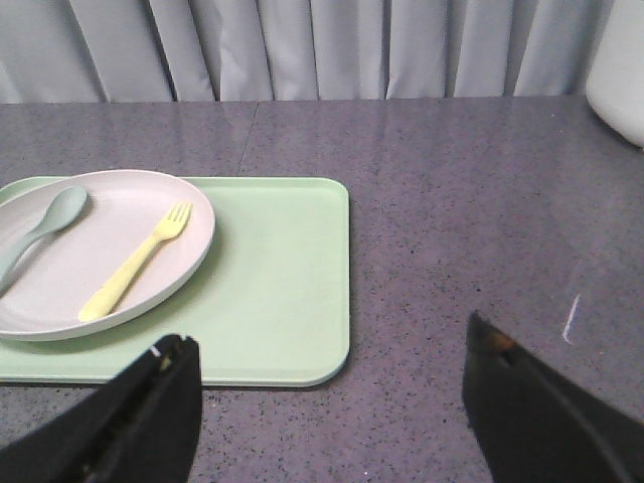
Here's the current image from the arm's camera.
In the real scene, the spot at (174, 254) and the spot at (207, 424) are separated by 18.1 cm, point to point.
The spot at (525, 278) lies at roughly 43.1 cm from the camera.
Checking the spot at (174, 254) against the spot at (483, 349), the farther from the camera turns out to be the spot at (174, 254).
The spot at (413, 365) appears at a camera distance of 36.2 cm.
